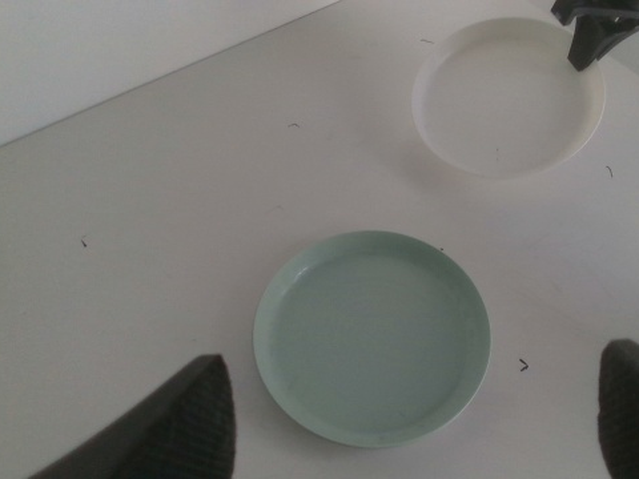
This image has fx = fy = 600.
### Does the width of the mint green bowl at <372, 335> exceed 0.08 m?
Yes.

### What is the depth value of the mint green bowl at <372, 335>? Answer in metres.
0.516 m.

